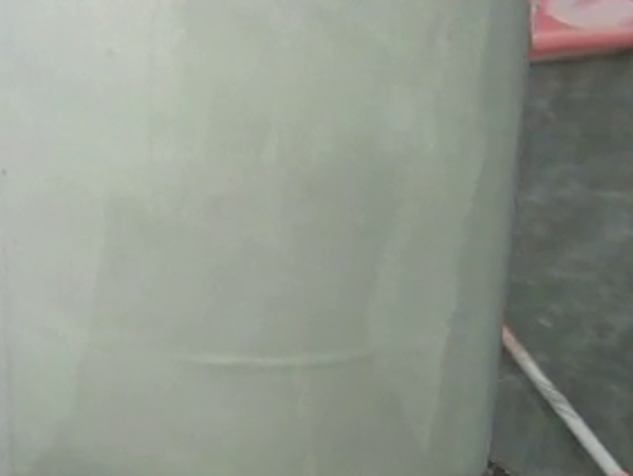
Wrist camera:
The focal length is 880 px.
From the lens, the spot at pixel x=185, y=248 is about 3 inches away.
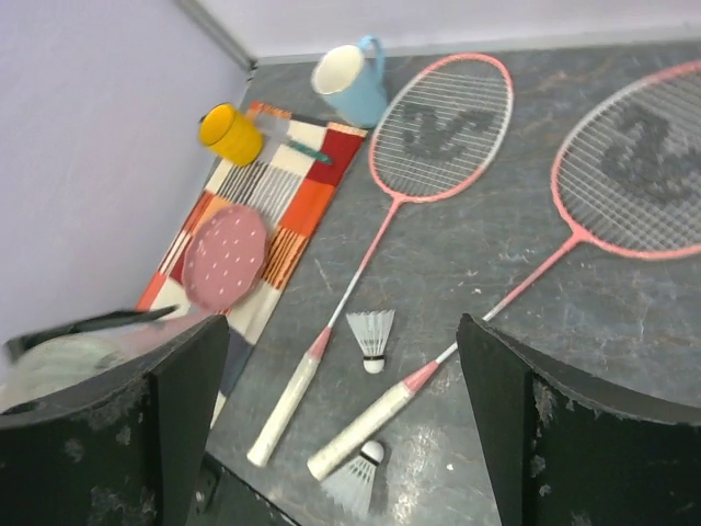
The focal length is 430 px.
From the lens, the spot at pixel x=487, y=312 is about 20 inches away.
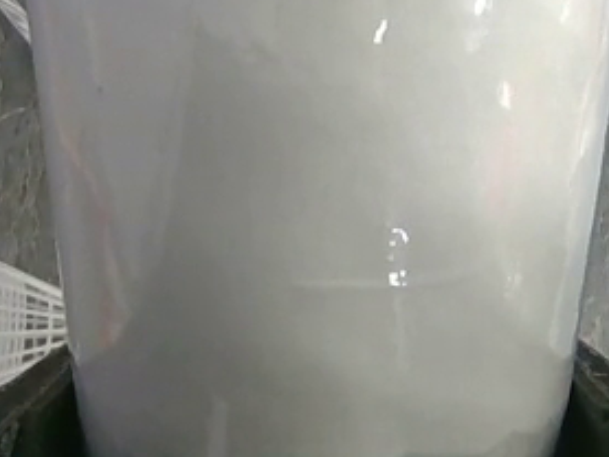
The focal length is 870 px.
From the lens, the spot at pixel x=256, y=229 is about 3 inches away.
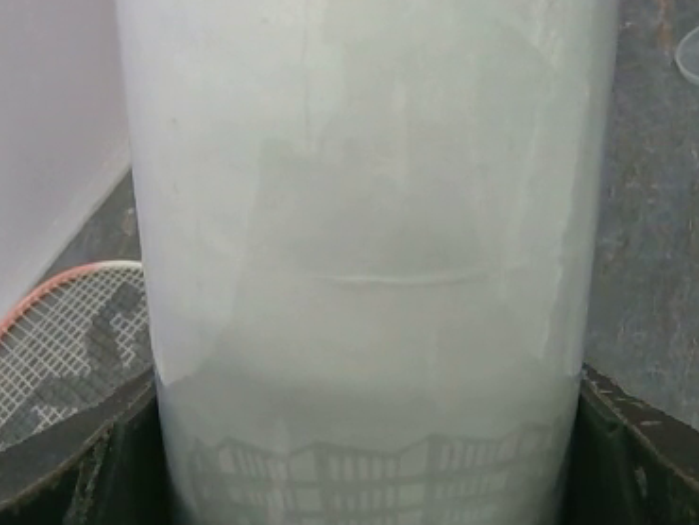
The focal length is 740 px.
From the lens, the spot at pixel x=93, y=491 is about 3 inches away.
